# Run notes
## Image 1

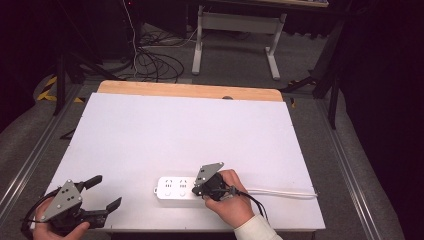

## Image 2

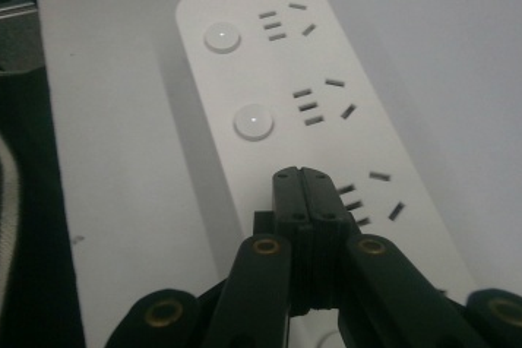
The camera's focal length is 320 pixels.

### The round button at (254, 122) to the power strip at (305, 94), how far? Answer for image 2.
Close to 0.024 metres.

